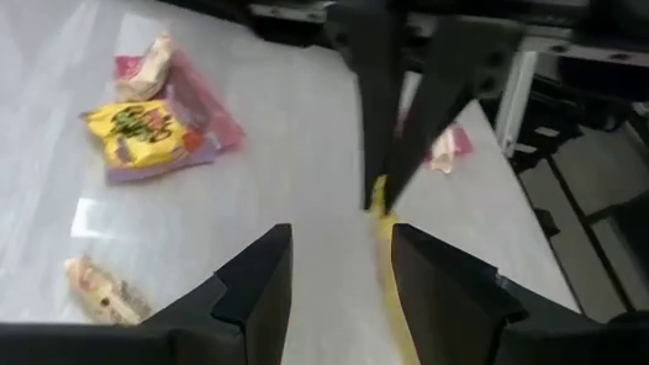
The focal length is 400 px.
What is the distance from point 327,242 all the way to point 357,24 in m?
0.186

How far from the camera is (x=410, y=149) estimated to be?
0.154 metres

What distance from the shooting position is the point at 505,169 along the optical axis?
0.463 meters

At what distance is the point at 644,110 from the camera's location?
2.841 metres

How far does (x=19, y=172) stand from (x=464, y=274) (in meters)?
0.266

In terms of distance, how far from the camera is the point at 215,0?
1.259 ft

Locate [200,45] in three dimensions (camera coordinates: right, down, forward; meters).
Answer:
(-0.115, -0.128, 0.364)

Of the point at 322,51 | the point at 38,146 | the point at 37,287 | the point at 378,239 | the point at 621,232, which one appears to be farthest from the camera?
the point at 621,232

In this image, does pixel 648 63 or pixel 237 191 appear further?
pixel 237 191

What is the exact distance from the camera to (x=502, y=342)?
0.194 ft

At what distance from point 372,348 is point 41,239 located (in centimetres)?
21.6

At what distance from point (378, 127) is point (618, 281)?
2225mm

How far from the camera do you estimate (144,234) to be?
247mm

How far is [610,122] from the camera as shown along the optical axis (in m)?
0.666

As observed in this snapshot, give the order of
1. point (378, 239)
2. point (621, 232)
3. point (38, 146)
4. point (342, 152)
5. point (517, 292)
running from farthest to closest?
point (621, 232) → point (342, 152) → point (378, 239) → point (38, 146) → point (517, 292)

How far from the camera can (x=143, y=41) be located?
336mm

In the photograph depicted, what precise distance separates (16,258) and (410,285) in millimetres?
222

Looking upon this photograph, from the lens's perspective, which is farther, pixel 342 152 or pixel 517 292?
pixel 342 152

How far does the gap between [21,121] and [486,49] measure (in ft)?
0.916

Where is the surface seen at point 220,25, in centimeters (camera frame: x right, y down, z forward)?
(-10.4, -15.7, 39.1)

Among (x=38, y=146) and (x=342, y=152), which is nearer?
(x=38, y=146)

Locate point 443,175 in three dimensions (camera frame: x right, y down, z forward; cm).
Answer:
(12.0, -0.7, 40.9)

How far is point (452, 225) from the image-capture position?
37.4cm
